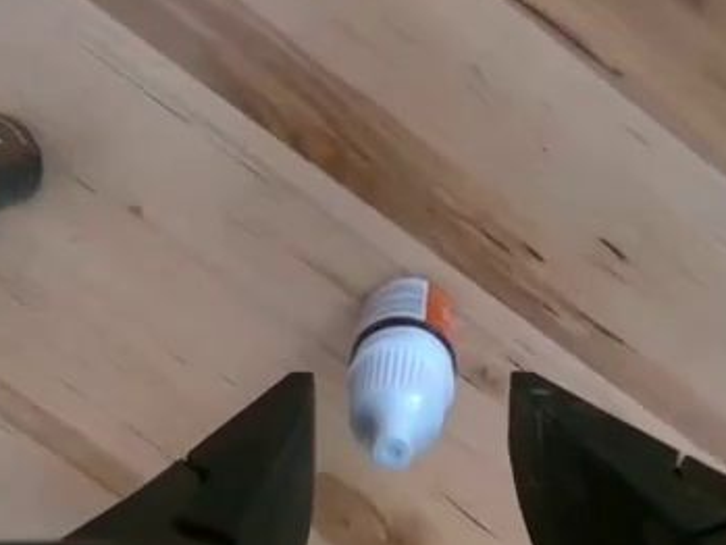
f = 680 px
1. ok so the small orange-banded bottle at (398, 365) and the spot at (498, 466), which one is further away from the camera in this shot
The spot at (498, 466).
2. Can you estimate how far the small orange-banded bottle at (398, 365) is from the spot at (498, 466) (centimeters)?
6.0 centimetres.
3. How far from the camera would you say the spot at (377, 86) is (centimeters)?
12.6 centimetres.
4. Which one's further back, the spot at (406, 394) or the spot at (175, 179)?
The spot at (175, 179).
5. If I'm looking through this camera, how far away is the spot at (637, 146) (centimeters)?
12.4 centimetres.
6. The spot at (30, 184) — depth (centimeters)?
13.6 centimetres.
